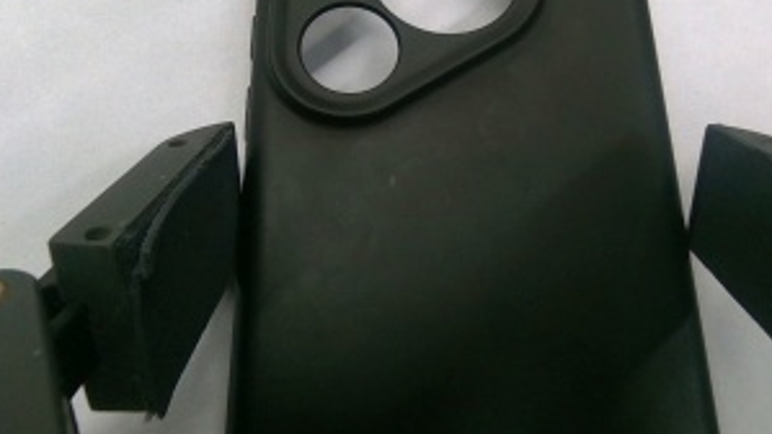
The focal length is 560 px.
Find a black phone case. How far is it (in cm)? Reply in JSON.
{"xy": [471, 324], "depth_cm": 8.5}
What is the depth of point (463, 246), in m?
0.09
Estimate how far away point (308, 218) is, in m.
0.09
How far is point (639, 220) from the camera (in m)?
0.09
